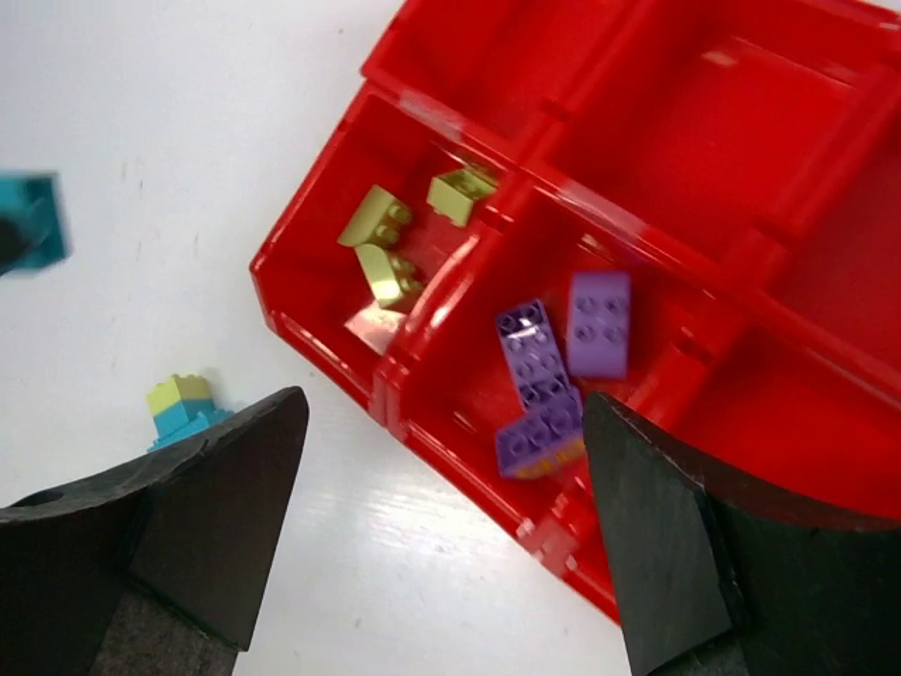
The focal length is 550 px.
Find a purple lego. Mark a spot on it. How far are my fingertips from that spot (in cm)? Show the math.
Where the fingertips would meet: at (441, 404), depth ≈ 14.9 cm
Purple lego: at (599, 302), depth ≈ 31.0 cm
Forward = object depth - fingertip depth = 31.0 - 14.9 = 16.1 cm
Right of the fingertips ≈ 8.3 cm
Down from the fingertips ≈ -3.7 cm
Total distance = √(forward² + right² + down²) = √(16.1² + 8.3² + (-3.7)²) = 18.5 cm
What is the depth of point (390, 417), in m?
0.335
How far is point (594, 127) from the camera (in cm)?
30.6
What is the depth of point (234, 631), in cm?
10.6
